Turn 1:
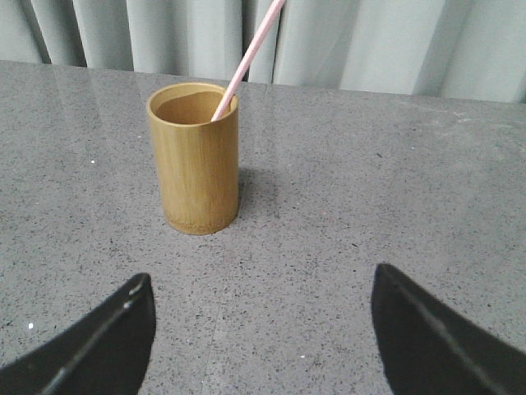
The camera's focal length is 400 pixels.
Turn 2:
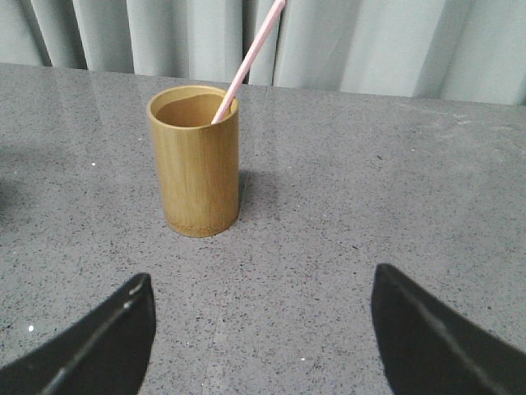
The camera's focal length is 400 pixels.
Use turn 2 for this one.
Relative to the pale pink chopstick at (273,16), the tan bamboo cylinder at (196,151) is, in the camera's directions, 6.5 centimeters left, 11.3 centimeters down and 0.2 centimeters forward.
